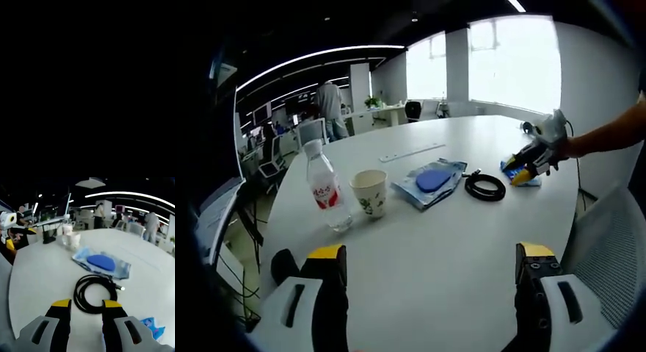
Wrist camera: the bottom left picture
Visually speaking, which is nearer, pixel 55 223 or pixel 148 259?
pixel 148 259

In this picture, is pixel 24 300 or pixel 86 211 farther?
pixel 86 211

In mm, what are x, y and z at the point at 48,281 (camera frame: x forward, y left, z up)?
(208, 118, -50)

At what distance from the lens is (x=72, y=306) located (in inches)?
6.01

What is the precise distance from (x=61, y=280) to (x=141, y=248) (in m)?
0.558

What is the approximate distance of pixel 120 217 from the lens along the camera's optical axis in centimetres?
223.1

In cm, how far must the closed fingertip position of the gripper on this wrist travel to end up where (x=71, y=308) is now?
6.1

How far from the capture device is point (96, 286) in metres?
0.203

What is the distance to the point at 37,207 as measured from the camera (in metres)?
2.914

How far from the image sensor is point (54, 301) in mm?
157

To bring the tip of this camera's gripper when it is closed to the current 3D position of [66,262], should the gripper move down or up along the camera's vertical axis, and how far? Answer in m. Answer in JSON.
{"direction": "up", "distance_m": 0.065}

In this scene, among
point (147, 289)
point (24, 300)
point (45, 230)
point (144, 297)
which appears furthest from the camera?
point (45, 230)

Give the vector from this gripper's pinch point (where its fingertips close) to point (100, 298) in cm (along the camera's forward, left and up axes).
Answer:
(4.6, -2.3, -2.4)

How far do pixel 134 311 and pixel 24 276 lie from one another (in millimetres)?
358

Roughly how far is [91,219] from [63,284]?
447.6 centimetres

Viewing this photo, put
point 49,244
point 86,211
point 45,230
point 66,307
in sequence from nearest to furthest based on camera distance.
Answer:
point 66,307
point 49,244
point 45,230
point 86,211

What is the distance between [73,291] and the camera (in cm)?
18.6

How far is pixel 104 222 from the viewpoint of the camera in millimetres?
3190

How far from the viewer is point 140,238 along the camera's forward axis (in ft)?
2.349

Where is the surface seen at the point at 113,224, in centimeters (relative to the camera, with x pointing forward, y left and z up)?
(245.5, -96.3, 147.9)

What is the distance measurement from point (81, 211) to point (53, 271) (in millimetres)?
5289

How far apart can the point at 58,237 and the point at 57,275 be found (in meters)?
0.437

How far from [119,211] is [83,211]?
2.515 metres

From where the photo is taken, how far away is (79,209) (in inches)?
167.23

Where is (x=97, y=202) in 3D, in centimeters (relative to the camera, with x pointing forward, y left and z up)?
(398.1, -68.3, 415.0)

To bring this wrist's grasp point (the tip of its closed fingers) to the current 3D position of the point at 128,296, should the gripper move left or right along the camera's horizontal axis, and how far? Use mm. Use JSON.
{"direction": "right", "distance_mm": 103}

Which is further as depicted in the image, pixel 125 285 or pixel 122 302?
pixel 125 285
